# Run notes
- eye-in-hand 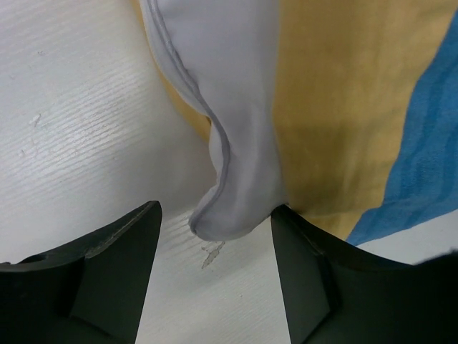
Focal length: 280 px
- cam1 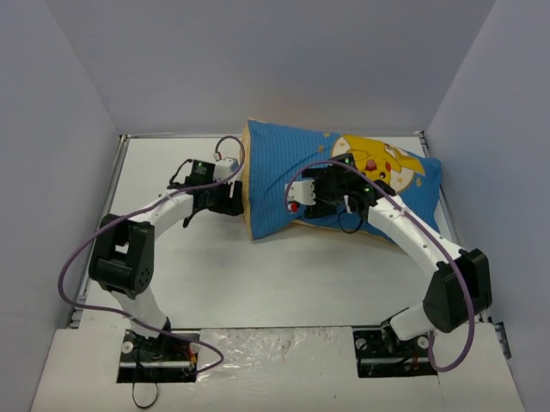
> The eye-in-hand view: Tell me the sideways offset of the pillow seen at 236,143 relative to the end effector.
0.01 m to the right
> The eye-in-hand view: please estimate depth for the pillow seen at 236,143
Roughly 0.09 m
